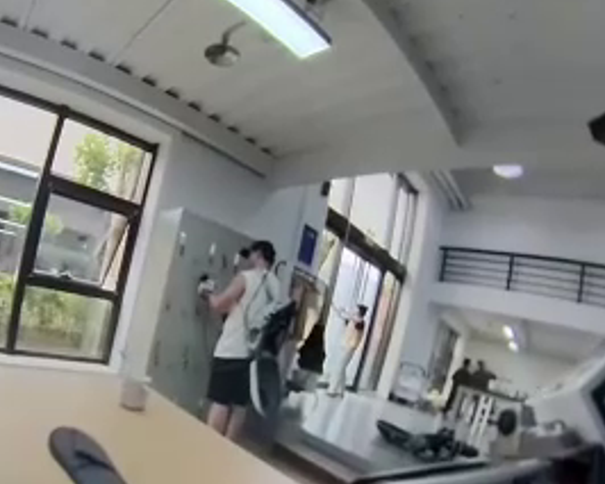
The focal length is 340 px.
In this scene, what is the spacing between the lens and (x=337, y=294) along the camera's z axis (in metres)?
5.13

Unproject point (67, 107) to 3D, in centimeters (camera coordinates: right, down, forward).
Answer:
(-172.9, -121.7, 234.2)

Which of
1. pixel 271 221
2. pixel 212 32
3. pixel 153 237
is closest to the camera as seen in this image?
pixel 212 32

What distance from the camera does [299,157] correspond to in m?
3.52

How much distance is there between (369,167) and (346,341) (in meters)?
2.71

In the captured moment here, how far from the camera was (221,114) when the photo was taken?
3024 mm

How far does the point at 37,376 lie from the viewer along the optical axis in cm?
75.3

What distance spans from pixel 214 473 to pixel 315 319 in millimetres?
3650

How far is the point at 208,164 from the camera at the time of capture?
3139 millimetres

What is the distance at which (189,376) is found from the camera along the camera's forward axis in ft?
7.99

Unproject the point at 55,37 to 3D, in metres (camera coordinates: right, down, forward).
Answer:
(-1.514, -1.598, 1.955)

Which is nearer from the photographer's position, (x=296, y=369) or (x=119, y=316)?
(x=119, y=316)

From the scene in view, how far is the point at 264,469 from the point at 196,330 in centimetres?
199.4

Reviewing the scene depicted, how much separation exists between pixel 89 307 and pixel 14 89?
1.93 metres

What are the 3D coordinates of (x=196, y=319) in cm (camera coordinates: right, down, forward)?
(-78.2, 57.7, 250.7)

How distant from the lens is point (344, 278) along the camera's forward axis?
5.25 meters

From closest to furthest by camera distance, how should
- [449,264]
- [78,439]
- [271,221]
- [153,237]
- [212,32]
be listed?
1. [78,439]
2. [212,32]
3. [153,237]
4. [271,221]
5. [449,264]

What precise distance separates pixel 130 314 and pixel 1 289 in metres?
1.10

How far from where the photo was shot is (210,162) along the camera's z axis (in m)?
3.16

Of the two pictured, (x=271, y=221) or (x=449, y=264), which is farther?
(x=449, y=264)

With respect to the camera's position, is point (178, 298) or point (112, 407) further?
point (178, 298)

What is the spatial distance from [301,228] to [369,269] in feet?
6.82

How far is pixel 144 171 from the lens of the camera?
2.90m
